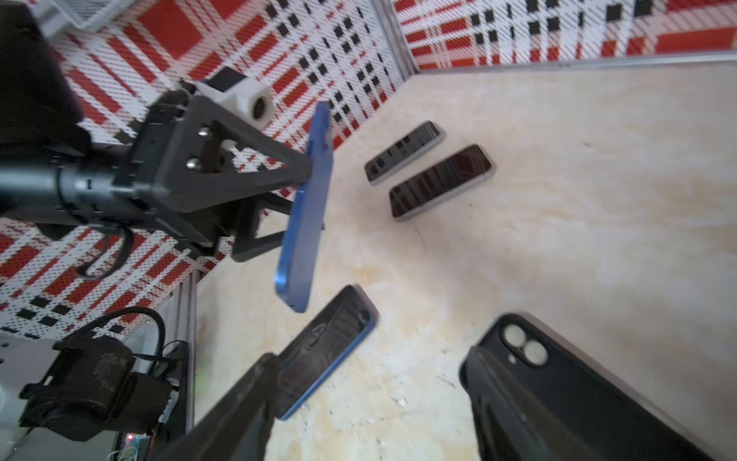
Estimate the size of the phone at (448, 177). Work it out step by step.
Real size ~ 14.5 cm
Edges: (391, 209), (487, 157)
Size in the image = sqrt((487 - 391)**2 + (209 - 157)**2) = 109 px
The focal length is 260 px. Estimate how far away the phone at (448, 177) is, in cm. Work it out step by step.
Distance from the camera = focal length * real size / size in the image = 260 * 14.5 / 109 = 34.6 cm
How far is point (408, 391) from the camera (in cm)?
23.6
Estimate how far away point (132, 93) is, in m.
0.47
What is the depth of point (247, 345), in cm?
38.1
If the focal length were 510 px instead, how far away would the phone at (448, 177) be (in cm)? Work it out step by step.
Distance from the camera = focal length * real size / size in the image = 510 * 14.5 / 109 = 67.8 cm
